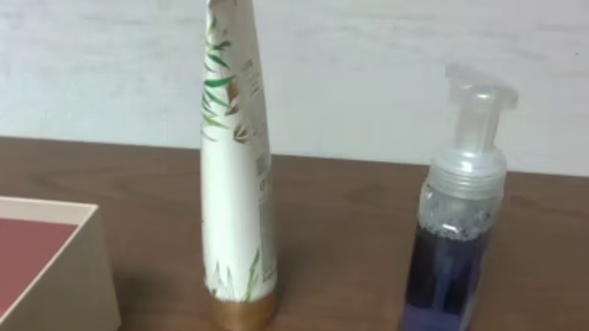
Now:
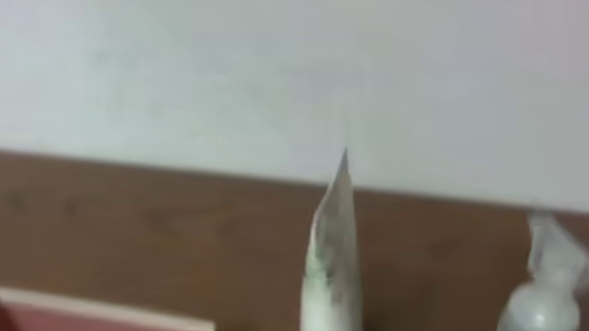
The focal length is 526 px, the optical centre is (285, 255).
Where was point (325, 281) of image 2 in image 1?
[226, 108]
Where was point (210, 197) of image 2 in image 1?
[109, 163]
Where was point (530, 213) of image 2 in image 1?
hidden
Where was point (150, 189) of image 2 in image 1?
[42, 158]
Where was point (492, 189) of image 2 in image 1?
[403, 152]
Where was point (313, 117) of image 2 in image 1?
hidden
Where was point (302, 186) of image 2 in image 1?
hidden
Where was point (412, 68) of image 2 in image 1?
[317, 18]
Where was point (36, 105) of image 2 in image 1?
out of view
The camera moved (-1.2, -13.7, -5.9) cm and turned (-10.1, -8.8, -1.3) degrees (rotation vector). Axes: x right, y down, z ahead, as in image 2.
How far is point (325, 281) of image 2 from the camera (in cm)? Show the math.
Match in image 1: (226, 108)
Lens distortion: small
Corrected for the turn = (226, 108) rotated by (10.1, 8.8, 1.3) degrees = (311, 2)
Disparity in y = 2 - 281 = -279 px
Pixels from centre = 2 - 255 = -253 px
Depth = (focal length * move down - pixels from centre * move ahead) / disparity = (526 * (-13.7) - (-253) * (-5.9)) / (-279) = (-7206.2 - 1492.7) / (-279) = -8698.9 / (-279) = 31.2 cm
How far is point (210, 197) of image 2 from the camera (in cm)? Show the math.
Match in image 1: (109, 163)
Lens distortion: small
Corrected for the turn = (109, 163) rotated by (10.1, 8.8, 1.3) degrees = (192, 66)
Disparity in y = 66 - 197 = -131 px
Pixels from centre = 66 - 255 = -189 px
Depth = (focal length * move down - pixels from centre * move ahead) / disparity = (526 * (-13.7) - (-189) * (-5.9)) / (-131) = (-7206.2 - 1115.1) / (-131) = -8321.3 / (-131) = 63.5 cm
